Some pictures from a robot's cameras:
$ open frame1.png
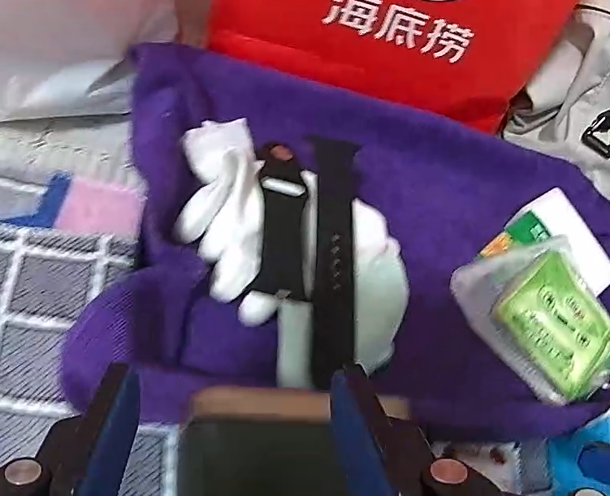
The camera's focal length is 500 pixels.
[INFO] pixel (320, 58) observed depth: 12.1 inches
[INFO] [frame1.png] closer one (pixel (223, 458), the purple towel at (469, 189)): pixel (223, 458)
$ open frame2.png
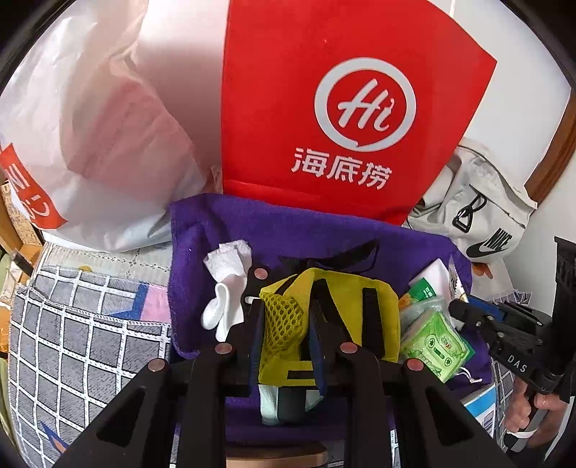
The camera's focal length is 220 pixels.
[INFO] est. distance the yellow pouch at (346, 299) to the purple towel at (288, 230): 4.3 inches
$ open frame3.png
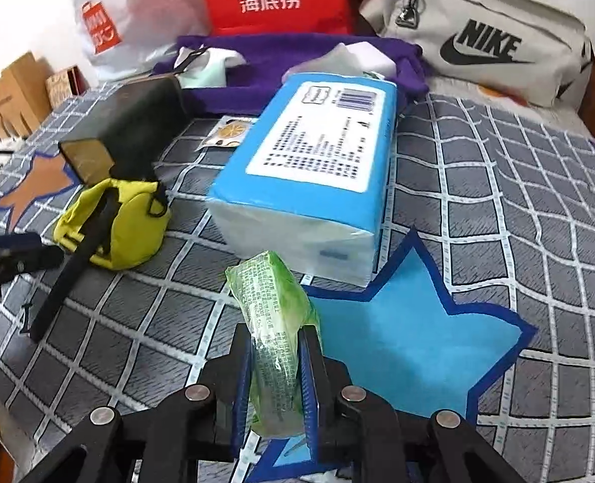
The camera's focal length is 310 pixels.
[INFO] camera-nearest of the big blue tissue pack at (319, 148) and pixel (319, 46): the big blue tissue pack at (319, 148)
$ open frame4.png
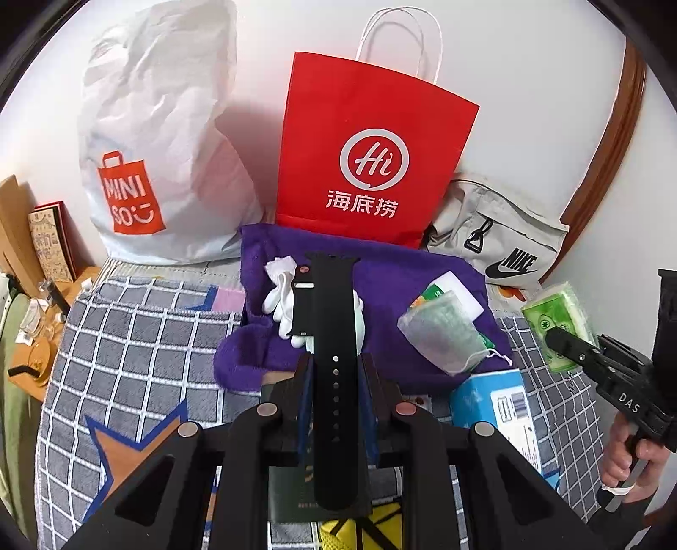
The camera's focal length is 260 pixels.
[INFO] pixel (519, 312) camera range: 16.2 inches
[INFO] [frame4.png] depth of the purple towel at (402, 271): 15.2 inches
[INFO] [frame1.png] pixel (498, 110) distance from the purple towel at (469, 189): 2.6 inches
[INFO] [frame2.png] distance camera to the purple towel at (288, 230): 9.0 inches
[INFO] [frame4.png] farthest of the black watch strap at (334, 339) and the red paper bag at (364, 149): the red paper bag
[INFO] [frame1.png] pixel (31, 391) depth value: 7.1 inches
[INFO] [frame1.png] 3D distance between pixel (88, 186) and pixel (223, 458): 6.8 inches
